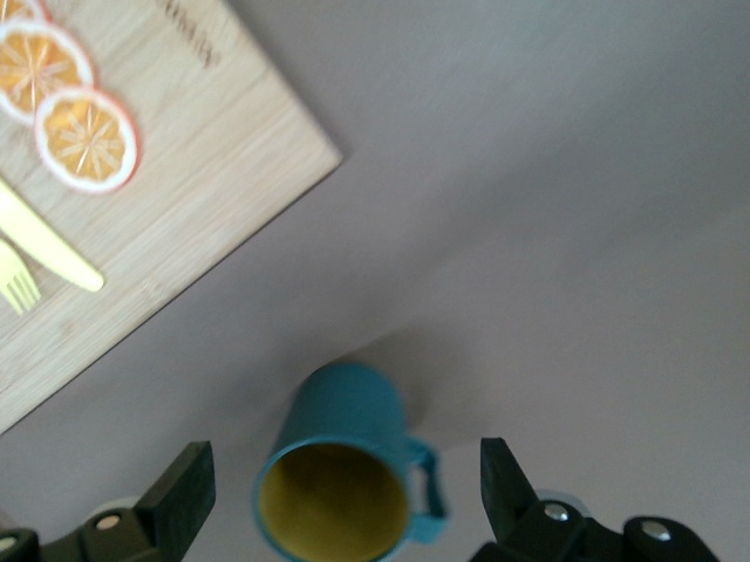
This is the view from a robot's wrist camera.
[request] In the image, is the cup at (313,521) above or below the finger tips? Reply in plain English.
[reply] In the image, the cup at (313,521) is below the finger tips.
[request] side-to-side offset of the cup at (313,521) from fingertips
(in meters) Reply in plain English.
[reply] The lateral move that lines the hand up with the cup at (313,521) is 0.024 m left.
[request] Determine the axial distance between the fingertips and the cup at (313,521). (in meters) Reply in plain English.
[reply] The approach depth from the fingertips to the cup at (313,521) is about 0.074 m.
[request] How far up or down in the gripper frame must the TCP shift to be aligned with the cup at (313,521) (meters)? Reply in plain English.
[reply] In the gripper's own frame, the cup at (313,521)'s up/down displacement from the approach line is 0.080 m down.
